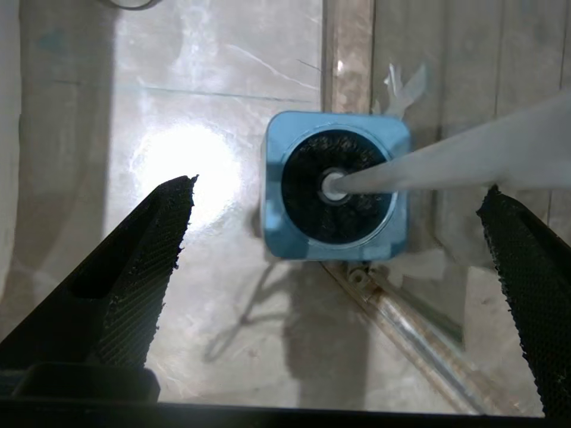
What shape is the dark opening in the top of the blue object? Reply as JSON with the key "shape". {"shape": "circle"}
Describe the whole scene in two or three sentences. The camera looks down between two black, rough-textured gripper fingers at a light blue, rounded-square object with a dark round middle. A pale rod or handle rises from its centre toward the right side of the view. The shiny surface below reflects a bright light, and a metallic-looking strip or pipe runs past the blue object.
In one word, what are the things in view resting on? Floor
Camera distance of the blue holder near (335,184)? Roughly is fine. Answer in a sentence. Looking through the camera, the blue holder near (335,184) is about 26 centimetres away.
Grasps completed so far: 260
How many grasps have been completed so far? 260 grasps
